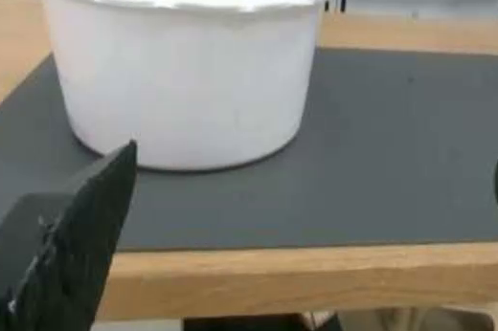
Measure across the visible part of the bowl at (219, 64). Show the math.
True size ≈ 18.7 cm
Edge pixels: (53, 55), (311, 69)
Size in pixels = √((311 - 53)² + (69 - 55)²) = 258 px
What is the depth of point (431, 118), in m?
0.47
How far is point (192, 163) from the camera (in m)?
0.33
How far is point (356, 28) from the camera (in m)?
0.78
